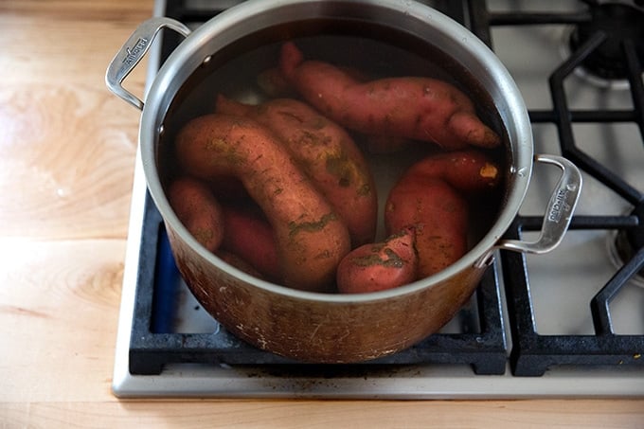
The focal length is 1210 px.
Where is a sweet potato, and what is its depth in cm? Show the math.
Position in the image: (389, 103)
Endpoints: (283, 73), (497, 135)
Apparent span = sqrt((497 - 283)**2 + (135 - 73)**2) = 223 px
Physical span ~ 17.0 cm
Depth = focal length * physical span / apparent span = 1210 * 17.0 / 223 = 92.2 cm
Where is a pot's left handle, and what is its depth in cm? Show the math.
Position in the image: (136, 55)
Endpoints: (111, 90), (165, 17)
Apparent span = sqrt((165 - 111)**2 + (90 - 17)**2) = 91 px
Physical span ~ 6.5 cm
Depth = focal length * physical span / apparent span = 1210 * 6.5 / 91 = 86.4 cm
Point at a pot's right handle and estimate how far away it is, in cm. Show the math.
Position in the image: (553, 209)
Endpoints: (532, 252), (574, 165)
Apparent span = sqrt((574 - 532)**2 + (252 - 165)**2) = 97 px
Physical span ~ 6.6 cm
Depth = focal length * physical span / apparent span = 1210 * 6.6 / 97 = 82.3 cm
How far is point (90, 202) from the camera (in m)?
1.00
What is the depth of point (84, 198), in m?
1.01
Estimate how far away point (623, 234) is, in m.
0.96
